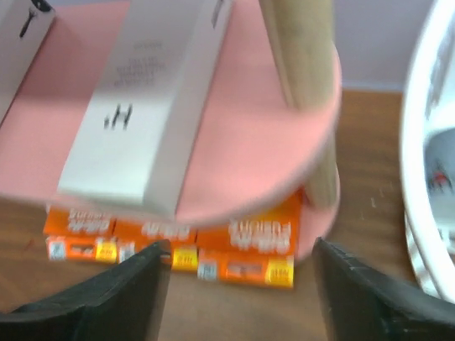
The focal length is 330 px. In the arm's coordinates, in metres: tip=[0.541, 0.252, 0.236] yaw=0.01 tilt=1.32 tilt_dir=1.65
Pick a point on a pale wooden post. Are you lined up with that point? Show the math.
Pale wooden post: at (300, 50)
Where the gripper would land if it went straight down: (304, 309)
Gap right in the image ≈ 0.038 m
Gap up in the image ≈ 0.078 m
Image right, in the arm's axes = (cos(yaw), sin(yaw)) = (cos(0.01), sin(0.01)) = (1.000, 0.010)
Image up, in the arm's axes = (-sin(yaw), cos(yaw)) = (-0.010, 1.000)
Move = gap right * image right + gap up * image up = 0.038 * (1.000, 0.010) + 0.078 * (-0.010, 1.000) = (0.037, 0.078) m
New position = tip + move = (0.541, 0.252) + (0.037, 0.078) = (0.578, 0.330) m
Length of the move = sqrt(0.037^2 + 0.078^2) = 0.086 m
Lined up (within 0.02 m)? 0.086 >= 0.02, so no
